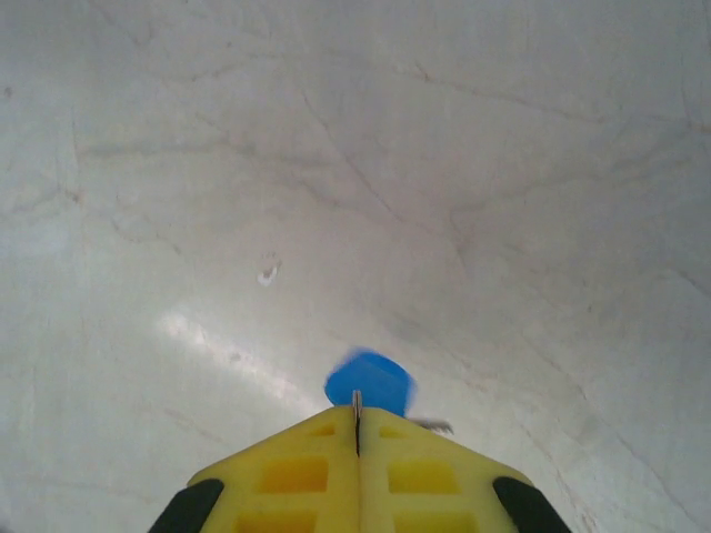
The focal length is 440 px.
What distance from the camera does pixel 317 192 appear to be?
0.163 metres

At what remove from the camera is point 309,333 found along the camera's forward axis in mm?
166

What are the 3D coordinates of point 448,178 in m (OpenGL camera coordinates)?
(0.035, 0.032, -0.155)

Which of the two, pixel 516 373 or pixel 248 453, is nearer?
pixel 248 453

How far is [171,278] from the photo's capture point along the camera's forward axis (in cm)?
17.4

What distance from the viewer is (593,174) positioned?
14.7 cm

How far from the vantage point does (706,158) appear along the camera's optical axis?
0.141m

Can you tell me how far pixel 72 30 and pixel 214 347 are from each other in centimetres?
14.1

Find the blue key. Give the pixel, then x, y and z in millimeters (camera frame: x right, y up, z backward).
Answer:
[370,382], at (7, -43, -163)

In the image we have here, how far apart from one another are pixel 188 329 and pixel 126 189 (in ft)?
0.203

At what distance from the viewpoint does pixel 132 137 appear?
174 millimetres

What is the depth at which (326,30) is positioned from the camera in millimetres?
159

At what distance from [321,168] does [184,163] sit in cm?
5.5

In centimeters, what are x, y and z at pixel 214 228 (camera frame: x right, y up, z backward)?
(-5.3, 1.6, -17.0)

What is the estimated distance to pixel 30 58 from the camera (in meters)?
0.179

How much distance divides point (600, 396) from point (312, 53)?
0.524 feet

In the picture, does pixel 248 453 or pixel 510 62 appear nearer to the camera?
pixel 248 453
